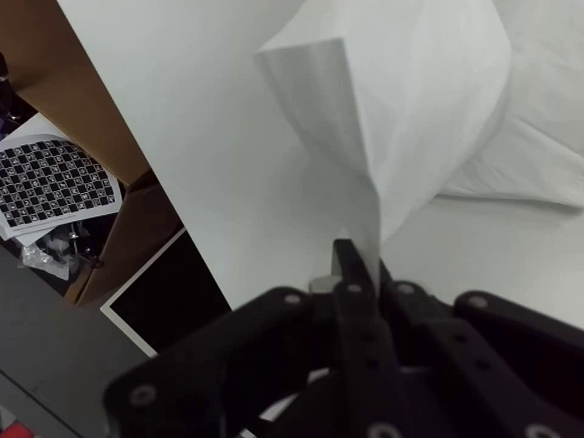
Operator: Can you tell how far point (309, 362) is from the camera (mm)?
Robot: Around 125 mm
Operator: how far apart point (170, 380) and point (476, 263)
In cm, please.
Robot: Around 33.7 cm
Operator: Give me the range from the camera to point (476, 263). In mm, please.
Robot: Around 376 mm
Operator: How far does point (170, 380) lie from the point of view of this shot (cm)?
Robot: Around 8.9 cm
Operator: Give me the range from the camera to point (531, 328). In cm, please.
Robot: Around 11.1 cm
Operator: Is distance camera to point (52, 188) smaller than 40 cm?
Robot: Nope
